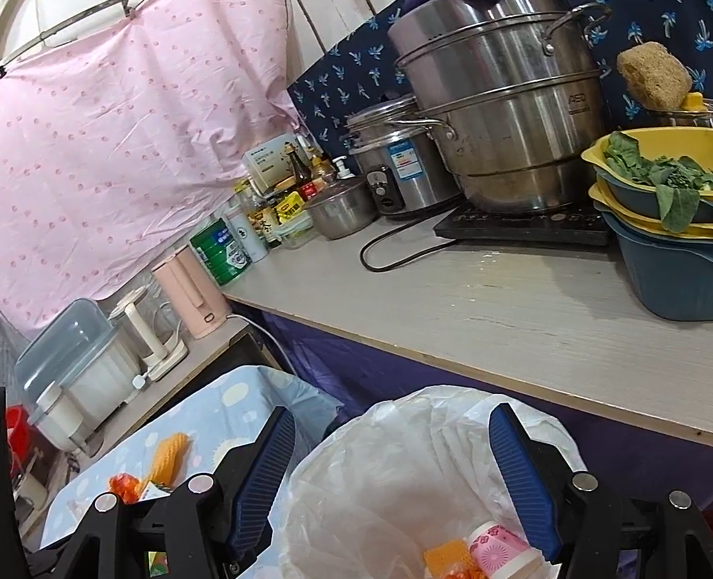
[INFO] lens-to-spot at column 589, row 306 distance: 0.302 m.
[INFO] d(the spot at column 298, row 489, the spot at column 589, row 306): 0.335 m.
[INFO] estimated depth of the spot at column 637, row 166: 0.274 m.
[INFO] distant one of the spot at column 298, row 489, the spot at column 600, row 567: The spot at column 298, row 489.
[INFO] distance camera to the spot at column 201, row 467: 0.405 m.
